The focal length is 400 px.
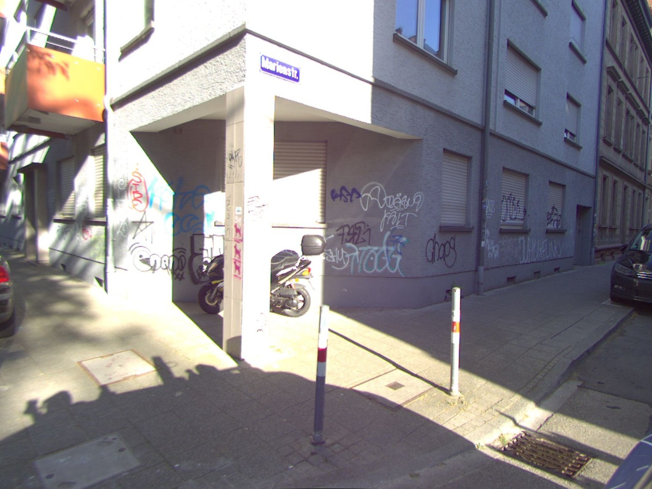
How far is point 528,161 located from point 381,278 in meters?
5.86

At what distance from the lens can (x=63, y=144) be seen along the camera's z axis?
9.78 metres

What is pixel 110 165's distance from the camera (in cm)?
710

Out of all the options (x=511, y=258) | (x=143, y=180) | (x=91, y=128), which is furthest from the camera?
(x=511, y=258)

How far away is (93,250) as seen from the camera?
8292 mm

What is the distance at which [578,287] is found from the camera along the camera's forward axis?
31.4 feet

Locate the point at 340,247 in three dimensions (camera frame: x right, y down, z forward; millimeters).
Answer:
(254, 53, 6828)

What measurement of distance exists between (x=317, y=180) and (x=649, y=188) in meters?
26.7

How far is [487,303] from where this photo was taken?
23.9 feet

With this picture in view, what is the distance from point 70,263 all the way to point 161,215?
448cm

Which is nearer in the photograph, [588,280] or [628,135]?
[588,280]

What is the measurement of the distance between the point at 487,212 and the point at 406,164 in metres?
2.64

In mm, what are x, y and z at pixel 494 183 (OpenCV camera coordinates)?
(3644, -1263, 8709)

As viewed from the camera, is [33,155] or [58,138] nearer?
[58,138]

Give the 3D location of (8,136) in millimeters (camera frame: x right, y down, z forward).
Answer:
(-12291, -4018, 15727)

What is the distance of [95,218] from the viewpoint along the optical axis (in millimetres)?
7883

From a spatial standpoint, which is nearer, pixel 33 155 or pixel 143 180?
pixel 143 180

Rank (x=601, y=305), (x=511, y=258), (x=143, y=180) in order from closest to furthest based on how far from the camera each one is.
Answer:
(x=143, y=180)
(x=601, y=305)
(x=511, y=258)

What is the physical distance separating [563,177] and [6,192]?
20554mm

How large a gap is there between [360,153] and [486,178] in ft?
9.79

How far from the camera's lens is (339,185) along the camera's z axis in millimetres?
6774

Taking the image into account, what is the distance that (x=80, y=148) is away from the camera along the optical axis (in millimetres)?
8794

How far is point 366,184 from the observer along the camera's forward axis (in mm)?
6763
